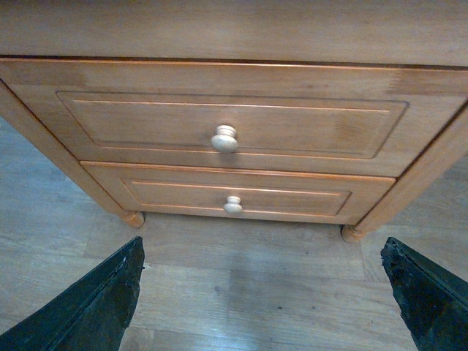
Question: Estimate how much forward motion is left before the fingertips come level with the drawer at <234, 128>. No need to be exact. Reply in plain English.
Answer: The gripper's remaining advance to be level with the drawer at <234, 128> is 176 mm.

Question: how much left or right till im lined up with the drawer at <234, 128>
No need to be exact. Reply in plain English.
Answer: Centering the tool tip on the drawer at <234, 128> calls for a sideways translation of 9 mm left.

